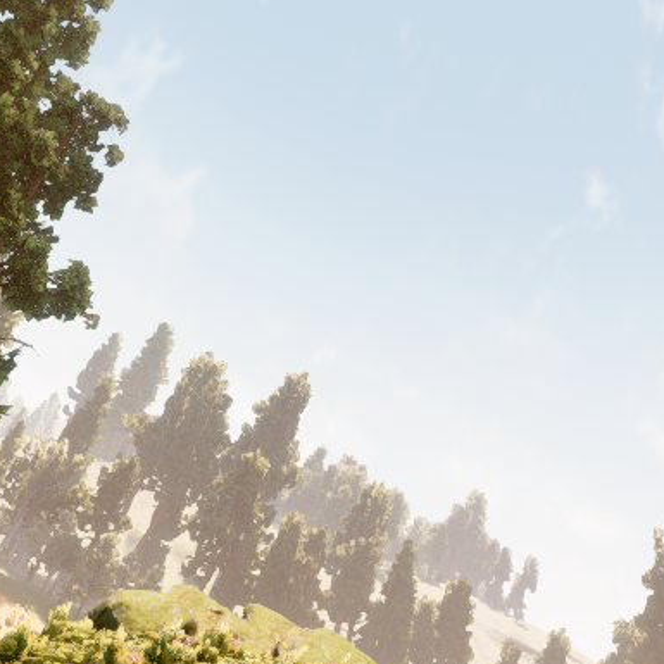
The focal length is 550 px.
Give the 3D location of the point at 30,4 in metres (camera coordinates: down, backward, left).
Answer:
(-17.21, -25.96, 15.85)

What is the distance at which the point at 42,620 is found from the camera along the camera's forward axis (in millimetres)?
76653

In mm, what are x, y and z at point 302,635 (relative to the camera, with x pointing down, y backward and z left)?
(7092, -13452, 837)

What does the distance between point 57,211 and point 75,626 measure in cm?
2582

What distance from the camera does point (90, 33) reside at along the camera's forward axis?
3154cm

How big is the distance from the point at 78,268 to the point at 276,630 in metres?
18.0

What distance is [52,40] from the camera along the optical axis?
31443mm

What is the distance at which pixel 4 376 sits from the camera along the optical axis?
2216cm

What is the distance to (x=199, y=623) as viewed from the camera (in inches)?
497

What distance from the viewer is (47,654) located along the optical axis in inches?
245

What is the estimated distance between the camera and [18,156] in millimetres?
25628

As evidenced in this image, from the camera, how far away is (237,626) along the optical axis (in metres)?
13.0

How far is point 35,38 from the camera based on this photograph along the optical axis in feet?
90.4

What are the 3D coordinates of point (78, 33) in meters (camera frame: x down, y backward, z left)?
(-17.71, -29.83, 15.08)

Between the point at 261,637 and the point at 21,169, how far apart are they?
2525 centimetres
